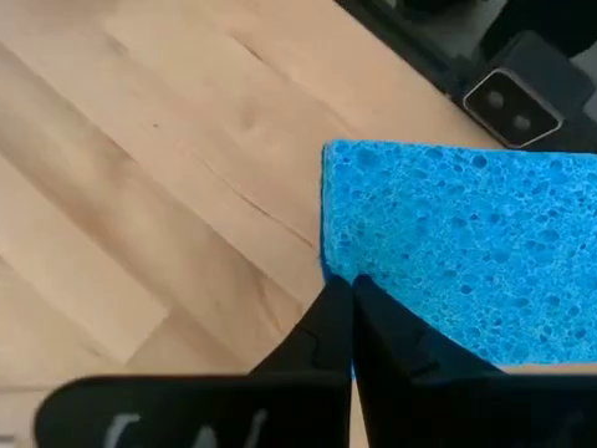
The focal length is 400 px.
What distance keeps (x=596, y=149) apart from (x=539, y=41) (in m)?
0.063

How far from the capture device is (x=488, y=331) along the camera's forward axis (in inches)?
4.47

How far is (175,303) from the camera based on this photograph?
9.16 inches

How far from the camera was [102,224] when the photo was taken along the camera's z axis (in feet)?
0.775

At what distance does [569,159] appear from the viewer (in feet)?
0.374

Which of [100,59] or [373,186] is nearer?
[373,186]

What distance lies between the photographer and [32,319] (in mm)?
234

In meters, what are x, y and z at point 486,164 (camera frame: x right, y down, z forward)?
(0.053, -0.017, 0.112)

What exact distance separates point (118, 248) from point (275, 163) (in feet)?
0.336

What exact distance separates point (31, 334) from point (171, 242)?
9.5 cm

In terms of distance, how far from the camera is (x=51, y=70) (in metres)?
0.242

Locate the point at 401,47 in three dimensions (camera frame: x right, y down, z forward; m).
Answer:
(0.061, -0.104, 0.236)

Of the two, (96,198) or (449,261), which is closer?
(449,261)

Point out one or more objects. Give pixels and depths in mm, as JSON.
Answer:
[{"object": "flat blue sponge", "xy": [499, 249], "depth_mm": 112}]

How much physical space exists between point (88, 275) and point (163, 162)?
7.8cm

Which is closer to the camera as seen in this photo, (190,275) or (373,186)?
(373,186)

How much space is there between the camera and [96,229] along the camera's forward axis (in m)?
0.236

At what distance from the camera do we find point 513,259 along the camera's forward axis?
0.113m
